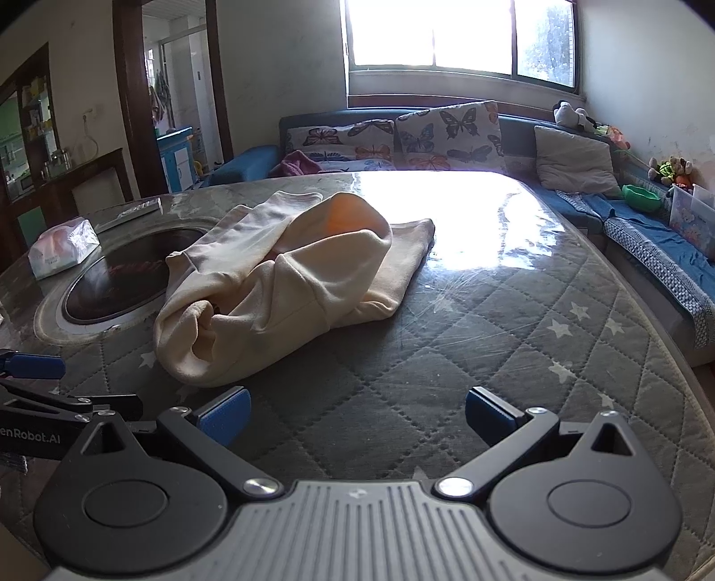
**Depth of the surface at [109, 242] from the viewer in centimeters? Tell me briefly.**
Around 46.2cm.

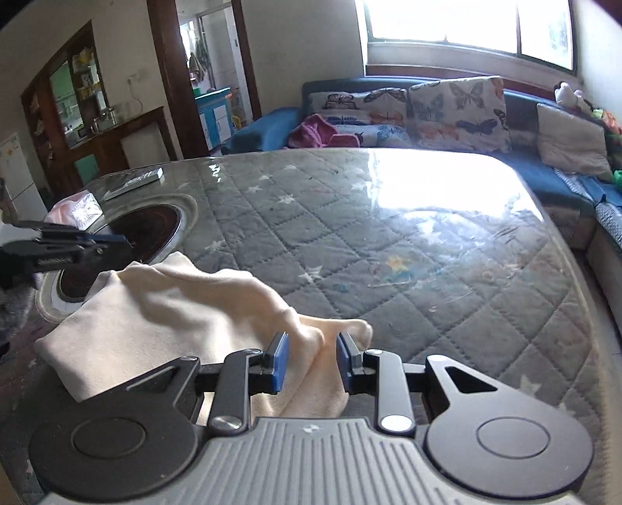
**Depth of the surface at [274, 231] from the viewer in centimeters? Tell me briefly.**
Around 32.5cm.

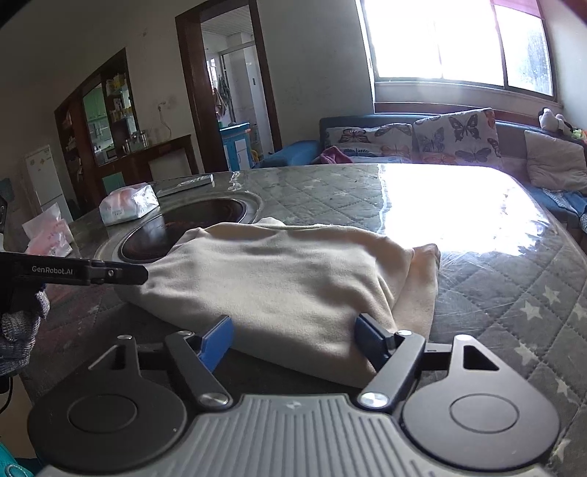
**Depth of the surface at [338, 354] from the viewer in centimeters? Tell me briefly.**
Around 14.6cm.

